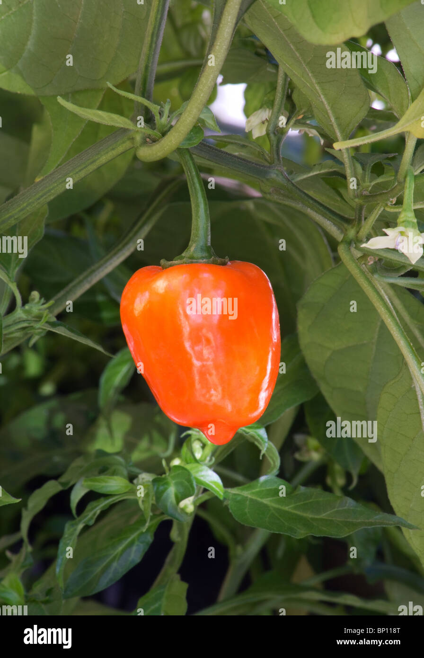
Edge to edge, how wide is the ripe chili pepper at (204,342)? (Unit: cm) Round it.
roughly 4 cm
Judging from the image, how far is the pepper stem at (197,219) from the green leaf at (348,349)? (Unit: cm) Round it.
Just about 8 cm.
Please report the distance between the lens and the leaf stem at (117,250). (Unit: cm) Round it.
29 cm, roughly.
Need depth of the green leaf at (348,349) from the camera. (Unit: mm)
Somewhere near 285 mm.
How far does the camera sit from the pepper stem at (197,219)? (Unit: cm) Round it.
23 cm.
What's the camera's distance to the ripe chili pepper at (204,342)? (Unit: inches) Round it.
That's 9 in.
